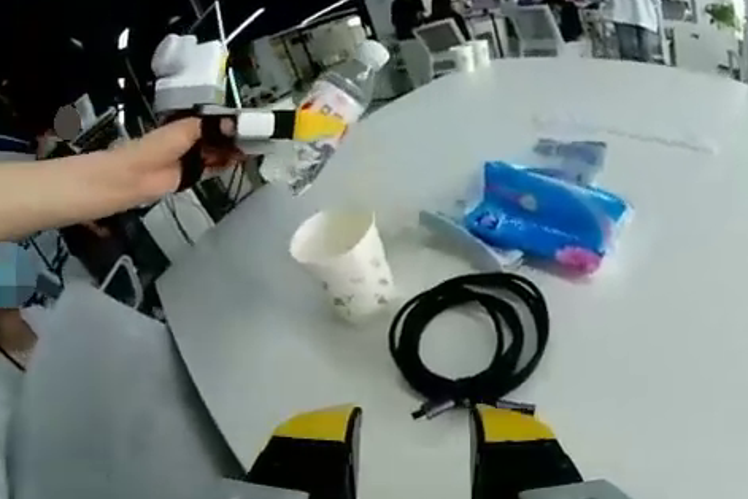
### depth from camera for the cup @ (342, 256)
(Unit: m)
Approximately 0.214 metres

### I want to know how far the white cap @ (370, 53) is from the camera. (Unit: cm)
Approximately 28.7 centimetres

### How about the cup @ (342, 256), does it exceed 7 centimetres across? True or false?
False

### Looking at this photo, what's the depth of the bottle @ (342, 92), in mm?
Approximately 281 millimetres

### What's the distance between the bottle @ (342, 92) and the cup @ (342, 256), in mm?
Approximately 170 millimetres

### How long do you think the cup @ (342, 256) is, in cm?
Approximately 9.4 centimetres

